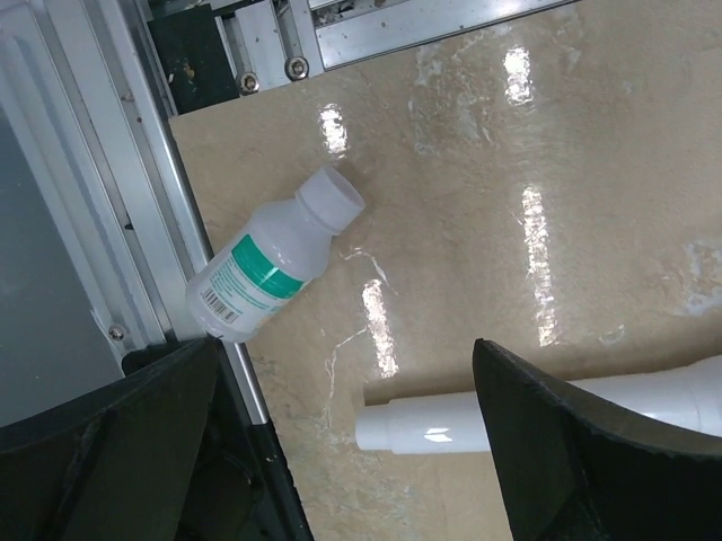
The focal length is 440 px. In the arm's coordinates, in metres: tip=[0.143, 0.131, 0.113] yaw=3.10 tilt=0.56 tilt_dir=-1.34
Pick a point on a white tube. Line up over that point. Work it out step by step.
White tube: at (683, 397)
Going straight down, the gripper lands at: (381, 263)
Offset right in the image ≈ 0.149 m
Offset up in the image ≈ -0.048 m
Image right, in the arm's axes = (cos(yaw), sin(yaw)) = (cos(3.10), sin(3.10)) = (-0.999, 0.042)
Image up, in the arm's axes = (-sin(yaw), cos(yaw)) = (-0.042, -0.999)
Move = offset right × image right + offset up × image up = 0.149 × (-0.999, 0.042) + (-0.048) × (-0.042, -0.999) = (-0.147, 0.054) m
Goal = tip + move = (0.143, 0.131) + (-0.147, 0.054) = (-0.004, 0.185) m
Length of the move = √((-0.147)² + 0.054²) = 0.157 m
Lined up to begin with (within 0.02 m)? 0.157 ≥ 0.02, so no
